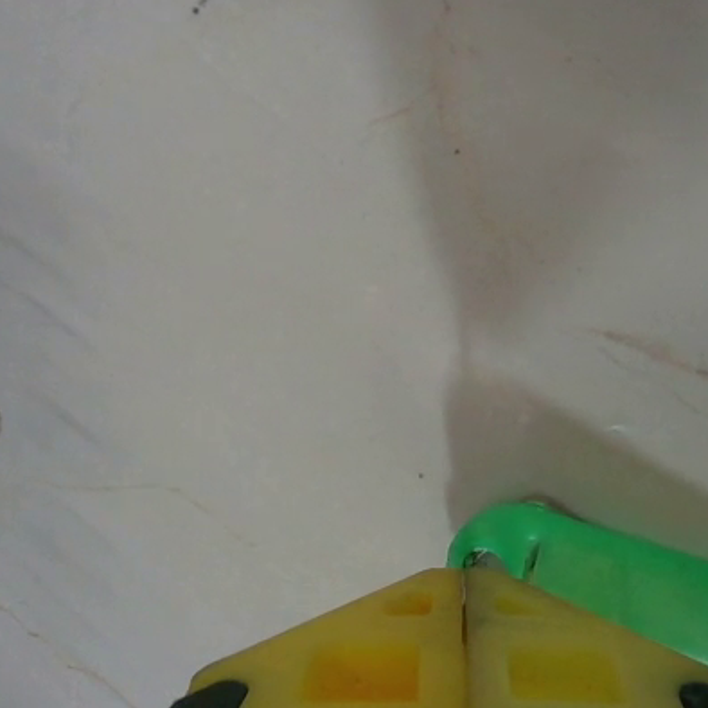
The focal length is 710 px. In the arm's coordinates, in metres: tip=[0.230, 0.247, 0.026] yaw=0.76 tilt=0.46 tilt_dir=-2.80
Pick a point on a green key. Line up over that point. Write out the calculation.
Green key: pixel (647, 604)
Spot straight below the gripper: (491, 568)
Offset right in the picture ≈ 0.022 m
Offset up in the picture ≈ 0.001 m
Picture right, in the arm's axes = (cos(yaw), sin(yaw)) = (cos(0.76), sin(0.76)) = (0.725, 0.689)
Picture up, in the arm's axes = (-sin(yaw), cos(yaw)) = (-0.689, 0.725)
Move = offset right * picture right + offset up * picture up = 0.022 * (0.725, 0.689) + 0.001 * (-0.689, 0.725) = (0.015, 0.016) m
New position = tip + move = (0.230, 0.247) + (0.015, 0.016) = (0.245, 0.263) m
Length of the move = sqrt(0.015^2 + 0.016^2) = 0.022 m
Already lined up (within 0.02 m)? 0.022 >= 0.02, so no
